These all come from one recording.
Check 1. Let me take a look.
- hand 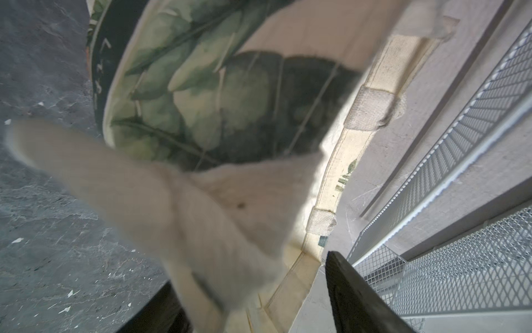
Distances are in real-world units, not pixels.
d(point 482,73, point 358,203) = 251mm
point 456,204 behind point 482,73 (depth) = 88mm
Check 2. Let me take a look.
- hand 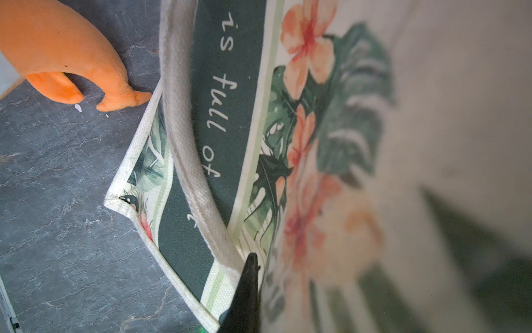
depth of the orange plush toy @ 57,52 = 189mm
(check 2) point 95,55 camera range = 203mm
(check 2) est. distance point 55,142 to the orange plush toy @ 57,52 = 118mm
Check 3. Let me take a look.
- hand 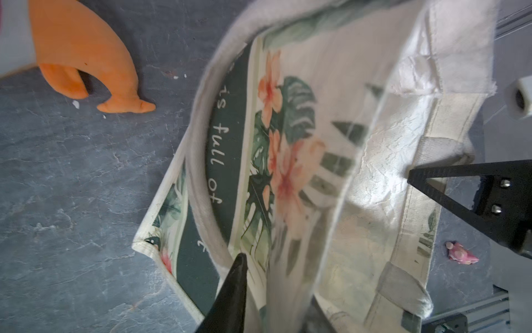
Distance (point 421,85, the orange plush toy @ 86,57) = 354mm
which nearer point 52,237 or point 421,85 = point 421,85
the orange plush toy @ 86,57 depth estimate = 215mm
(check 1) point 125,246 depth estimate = 284mm
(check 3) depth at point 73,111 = 245mm
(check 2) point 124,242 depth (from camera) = 281mm
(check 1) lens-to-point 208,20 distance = 64mm
